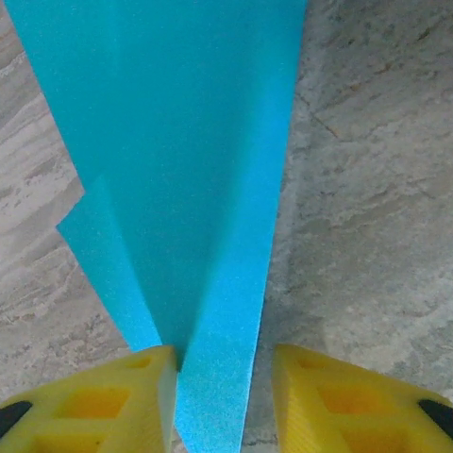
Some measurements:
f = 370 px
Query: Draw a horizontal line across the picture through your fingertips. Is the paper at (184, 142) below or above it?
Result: Above
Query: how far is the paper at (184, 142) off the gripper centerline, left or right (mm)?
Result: Left by 11 millimeters
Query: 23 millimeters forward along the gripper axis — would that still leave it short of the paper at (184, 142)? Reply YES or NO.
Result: YES
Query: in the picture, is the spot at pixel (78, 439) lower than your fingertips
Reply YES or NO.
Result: YES
